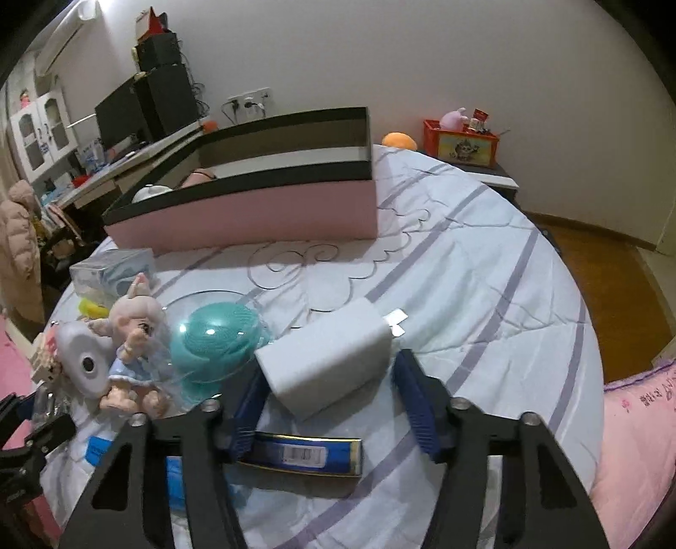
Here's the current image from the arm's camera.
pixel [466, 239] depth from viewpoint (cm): 17
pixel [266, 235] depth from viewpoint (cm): 19
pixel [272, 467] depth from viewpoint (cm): 8
